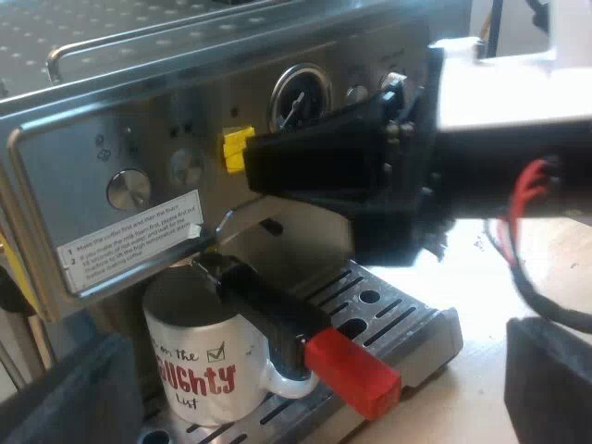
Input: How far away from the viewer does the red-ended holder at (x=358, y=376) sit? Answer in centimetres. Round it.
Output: Around 26 centimetres.
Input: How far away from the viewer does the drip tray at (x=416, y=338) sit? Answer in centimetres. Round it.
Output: Around 47 centimetres.
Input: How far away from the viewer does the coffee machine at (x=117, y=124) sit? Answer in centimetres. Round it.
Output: Around 23 centimetres.
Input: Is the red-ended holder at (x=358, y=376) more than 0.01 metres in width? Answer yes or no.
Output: yes
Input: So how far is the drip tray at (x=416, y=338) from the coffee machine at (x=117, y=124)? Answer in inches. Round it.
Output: My estimate is 13 inches.
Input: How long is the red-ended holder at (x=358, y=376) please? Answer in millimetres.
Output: Roughly 49 millimetres at its longest.
